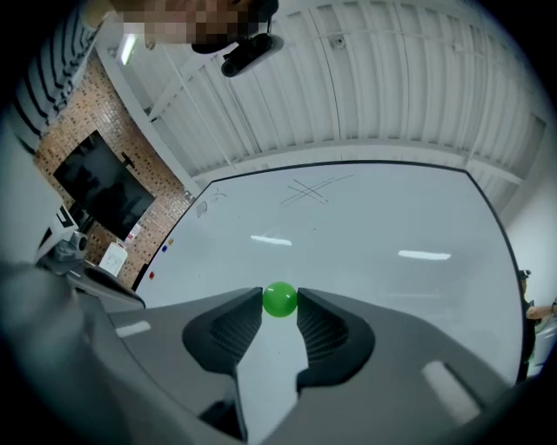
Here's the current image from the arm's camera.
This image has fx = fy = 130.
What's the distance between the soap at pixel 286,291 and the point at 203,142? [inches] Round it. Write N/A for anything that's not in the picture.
N/A
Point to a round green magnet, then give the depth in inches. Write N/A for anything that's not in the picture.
279,301, 4 inches
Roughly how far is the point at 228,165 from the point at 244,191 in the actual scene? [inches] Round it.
74
